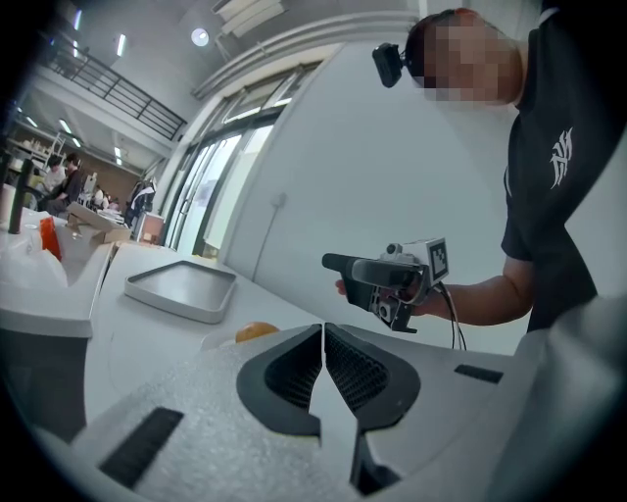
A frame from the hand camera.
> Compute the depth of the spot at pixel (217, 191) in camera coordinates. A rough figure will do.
Somewhere near 1.62 meters.
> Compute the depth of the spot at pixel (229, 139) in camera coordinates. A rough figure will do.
Somewhere near 1.93 meters.
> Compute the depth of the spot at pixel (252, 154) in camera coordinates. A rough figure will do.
Somewhere near 1.63 meters.
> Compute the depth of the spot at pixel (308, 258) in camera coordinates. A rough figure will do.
Somewhere near 0.77 meters.
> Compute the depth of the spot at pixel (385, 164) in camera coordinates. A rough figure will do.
Somewhere near 0.72 meters.
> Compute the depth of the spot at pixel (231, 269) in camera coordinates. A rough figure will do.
Somewhere near 0.93 meters.
